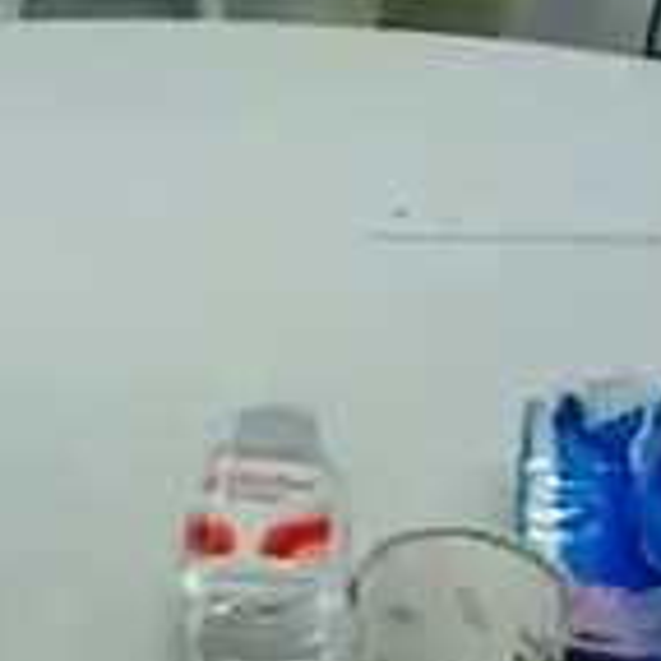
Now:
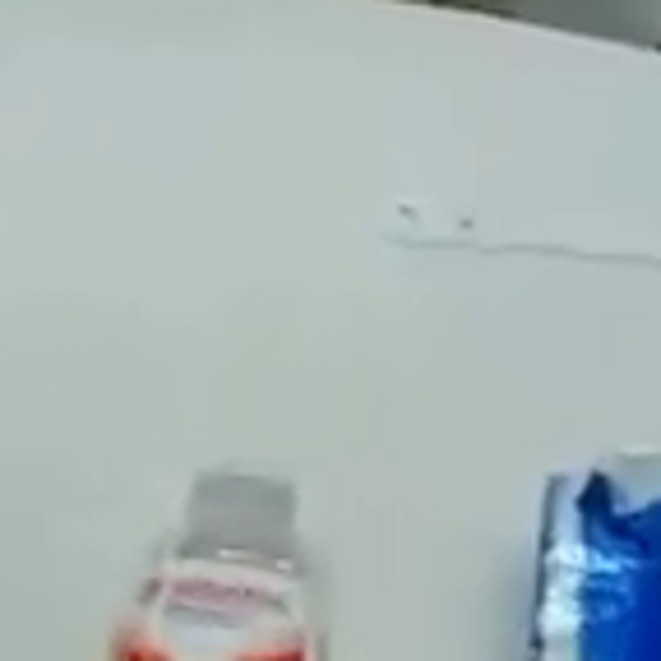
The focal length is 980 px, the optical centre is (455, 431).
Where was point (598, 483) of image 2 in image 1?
[570, 403]
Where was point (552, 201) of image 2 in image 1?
[531, 195]
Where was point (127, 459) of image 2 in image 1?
[176, 416]
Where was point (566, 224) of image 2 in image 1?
[544, 213]
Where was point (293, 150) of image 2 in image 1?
[296, 166]
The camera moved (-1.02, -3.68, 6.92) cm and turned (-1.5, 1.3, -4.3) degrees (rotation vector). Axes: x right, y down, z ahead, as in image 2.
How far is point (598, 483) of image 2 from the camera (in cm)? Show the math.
Same point in image 1: (570, 403)
Lens distortion: small
With the camera's turn undone = (570, 403) rotated by (1.5, -1.3, 4.3) degrees = (550, 385)
Disparity in y = 385 - 483 = -98 px
Pixels from centre = 385 - 431 = -46 px
Depth = (focal length * move down - pixels from centre * move ahead) / disparity = (980 * (-3.68) - (-46) * 6.92) / (-98) = (-3606.4 - (-318.32)) / (-98) = -3288.08 / (-98) = 33.6 cm
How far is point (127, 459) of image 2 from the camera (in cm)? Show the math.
Same point in image 1: (176, 416)
Lens distortion: too large to triangulate
Estimated depth ≈ 33.6 cm
